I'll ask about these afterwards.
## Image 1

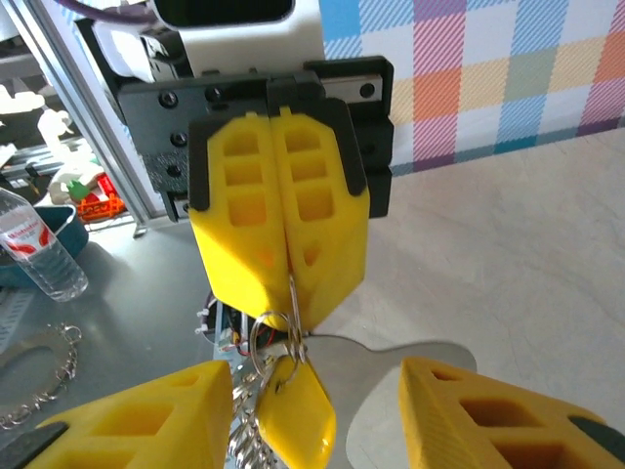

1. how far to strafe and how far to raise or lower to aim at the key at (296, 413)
0.2 inches to the left, then 0.4 inches down
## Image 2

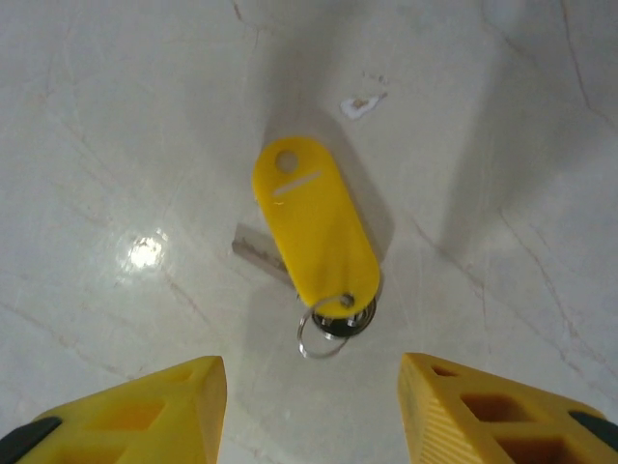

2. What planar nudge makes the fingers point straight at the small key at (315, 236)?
0.0 inches to the right, then 1.2 inches up
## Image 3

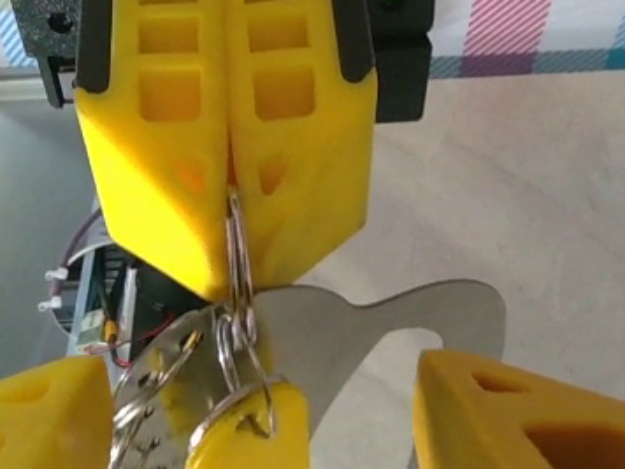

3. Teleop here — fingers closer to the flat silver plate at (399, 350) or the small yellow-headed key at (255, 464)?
the small yellow-headed key
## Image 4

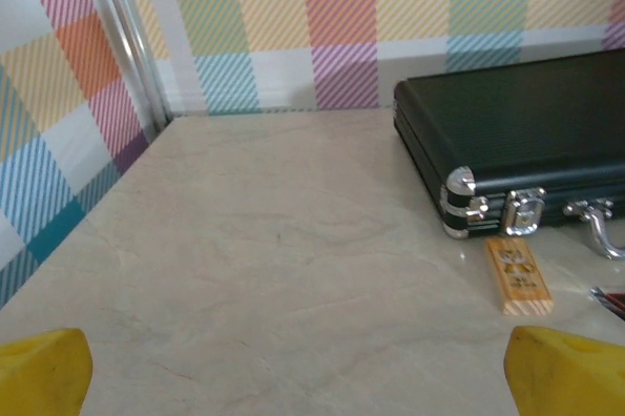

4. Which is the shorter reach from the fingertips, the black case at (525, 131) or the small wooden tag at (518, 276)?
the small wooden tag
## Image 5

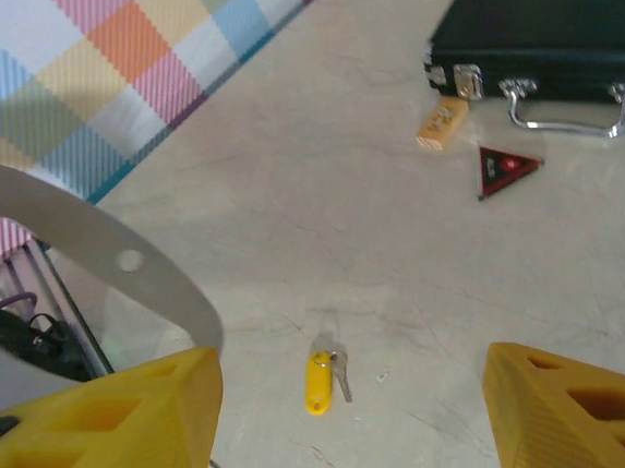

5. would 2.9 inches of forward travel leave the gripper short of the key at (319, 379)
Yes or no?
yes
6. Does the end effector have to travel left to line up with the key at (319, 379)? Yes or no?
yes
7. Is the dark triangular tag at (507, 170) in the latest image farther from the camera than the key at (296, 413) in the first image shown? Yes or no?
yes
